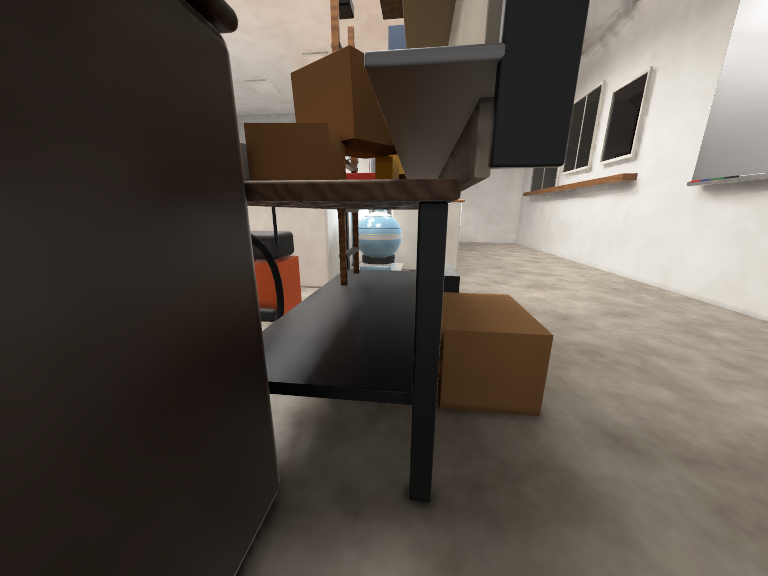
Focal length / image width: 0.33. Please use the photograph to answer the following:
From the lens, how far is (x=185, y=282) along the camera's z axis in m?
0.43

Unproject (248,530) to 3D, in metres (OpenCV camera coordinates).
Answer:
(-0.301, 0.538, 0.624)

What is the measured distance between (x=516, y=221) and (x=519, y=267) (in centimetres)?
382.4

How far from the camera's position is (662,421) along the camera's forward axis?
1.06 metres

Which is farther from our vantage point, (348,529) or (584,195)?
(584,195)

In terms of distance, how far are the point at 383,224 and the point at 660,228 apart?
2.94 meters

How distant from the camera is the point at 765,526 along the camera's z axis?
0.70 meters

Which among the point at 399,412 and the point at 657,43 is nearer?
the point at 399,412

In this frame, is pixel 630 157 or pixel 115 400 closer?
pixel 115 400

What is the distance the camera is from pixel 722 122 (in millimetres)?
2338

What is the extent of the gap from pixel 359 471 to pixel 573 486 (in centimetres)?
62.0

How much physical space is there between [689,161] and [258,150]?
3.88m

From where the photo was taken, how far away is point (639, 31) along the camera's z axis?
3.37m

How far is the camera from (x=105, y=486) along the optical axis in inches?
12.91

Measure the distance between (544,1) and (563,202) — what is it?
568.2 cm

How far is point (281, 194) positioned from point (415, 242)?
3.21m

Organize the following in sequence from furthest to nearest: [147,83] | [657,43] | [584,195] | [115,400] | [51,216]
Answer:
1. [584,195]
2. [657,43]
3. [147,83]
4. [115,400]
5. [51,216]

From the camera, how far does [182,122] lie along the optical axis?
1.365ft

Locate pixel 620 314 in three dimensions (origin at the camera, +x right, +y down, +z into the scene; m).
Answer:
(1.836, 0.206, 2.182)

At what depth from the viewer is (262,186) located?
1.868 feet

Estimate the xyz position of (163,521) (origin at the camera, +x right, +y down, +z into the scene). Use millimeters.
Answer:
(-319, 338, 407)

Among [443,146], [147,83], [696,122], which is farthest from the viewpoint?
[696,122]

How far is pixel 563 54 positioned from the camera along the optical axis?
35.6 cm
